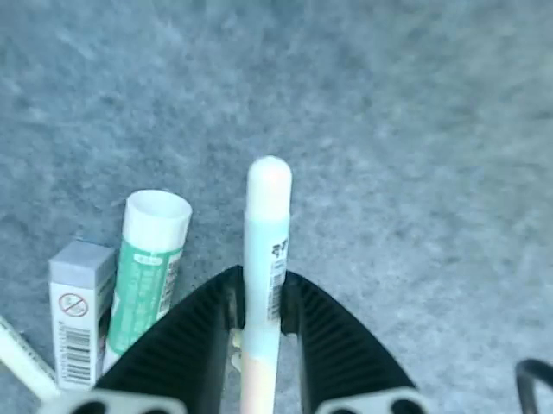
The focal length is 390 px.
Q: Tell me if the white-capped pen at (267, 211) is nearer to the camera than 6.3 cm.
A: no
Q: Find the depth of the green glue stick at (149, 263).
A: 12.4 cm
Q: Quick sanity check: the small grey eraser box at (78, 302) more than 21 cm out from the camera?
A: no
Q: Would the spot at pixel (194, 122) be farther from the viewpoint than the spot at pixel (11, 340)?
A: no
Q: Let me know the depth of the spot at pixel (445, 243).
A: 13.9 cm
Q: How far into the scene is the spot at pixel (505, 266), counting from the camera?
A: 14.3 cm
Q: how far away is the white-capped pen at (267, 211) from the small grey eraser box at (78, 302)
A: 7.8 cm
